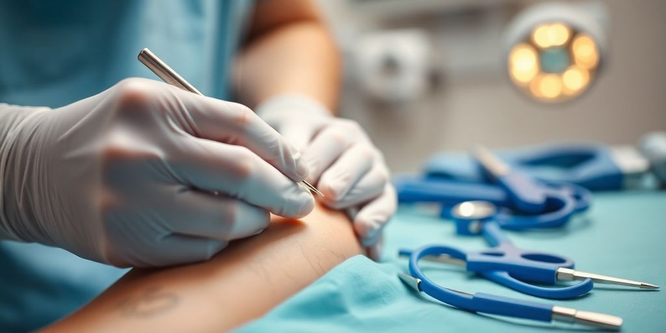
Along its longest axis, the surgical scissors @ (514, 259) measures 0.15 m.
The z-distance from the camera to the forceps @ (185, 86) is 0.40 m.
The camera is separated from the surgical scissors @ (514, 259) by 0.43 m.
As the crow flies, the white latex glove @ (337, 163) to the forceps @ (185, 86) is 0.13 m.
